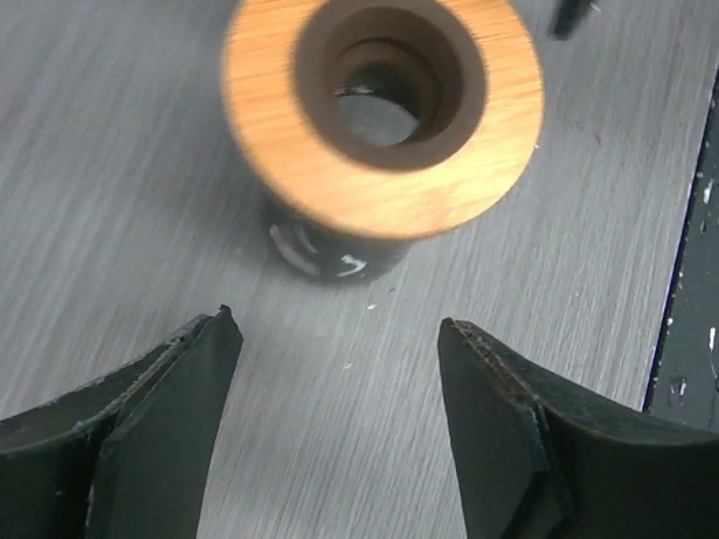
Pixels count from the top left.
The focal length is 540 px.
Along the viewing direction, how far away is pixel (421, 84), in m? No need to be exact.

0.18 meters.

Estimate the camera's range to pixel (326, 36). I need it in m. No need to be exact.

0.16 meters.

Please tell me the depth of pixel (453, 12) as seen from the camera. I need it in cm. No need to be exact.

17 centimeters.

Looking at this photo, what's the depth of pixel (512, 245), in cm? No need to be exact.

32 centimeters.

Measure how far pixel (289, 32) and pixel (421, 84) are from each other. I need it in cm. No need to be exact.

5 centimeters.

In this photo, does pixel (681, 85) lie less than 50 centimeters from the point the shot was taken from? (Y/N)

Y.

